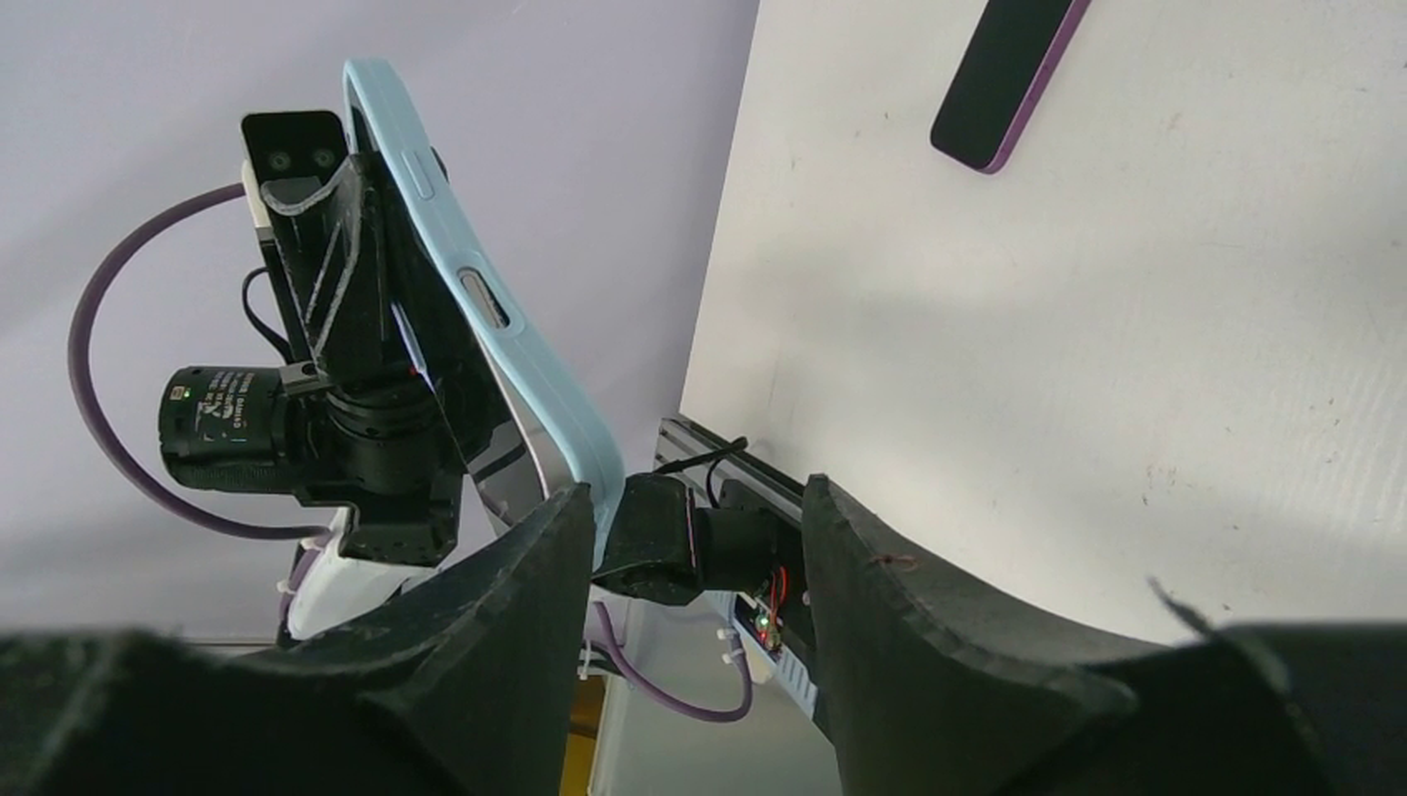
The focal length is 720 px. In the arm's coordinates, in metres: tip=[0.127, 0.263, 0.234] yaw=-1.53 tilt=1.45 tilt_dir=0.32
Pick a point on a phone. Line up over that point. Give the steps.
Phone: pixel (1022, 32)
Where the gripper would land: (1329, 559)
Error right in the picture ~ -0.054 m
Error up in the picture ~ 0.290 m
Picture right, in the arm's axes = (cos(yaw), sin(yaw)) = (cos(-1.53), sin(-1.53)) = (0.041, -0.999)
Picture up, in the arm's axes = (-sin(yaw), cos(yaw)) = (0.999, 0.041)
Move = error right * picture right + error up * picture up = -0.054 * (0.041, -0.999) + 0.290 * (0.999, 0.041) = (0.287, 0.066) m
Goal = tip + move = (0.127, 0.263) + (0.287, 0.066) = (0.414, 0.329) m
Length of the move = sqrt(0.287**2 + 0.066**2) = 0.294 m
Lined up before the move (within 0.02 m)? 0.294 >= 0.02, so no
